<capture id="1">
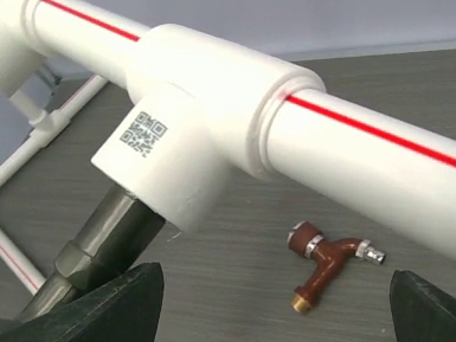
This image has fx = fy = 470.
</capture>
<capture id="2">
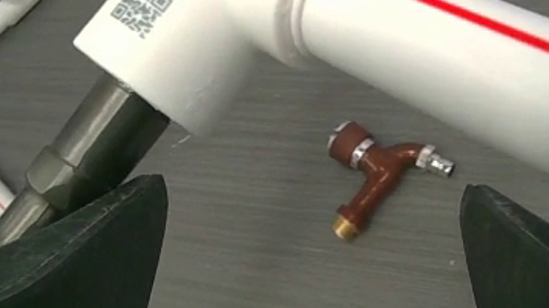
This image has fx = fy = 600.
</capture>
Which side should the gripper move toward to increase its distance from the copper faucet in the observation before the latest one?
left
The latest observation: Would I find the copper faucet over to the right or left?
right
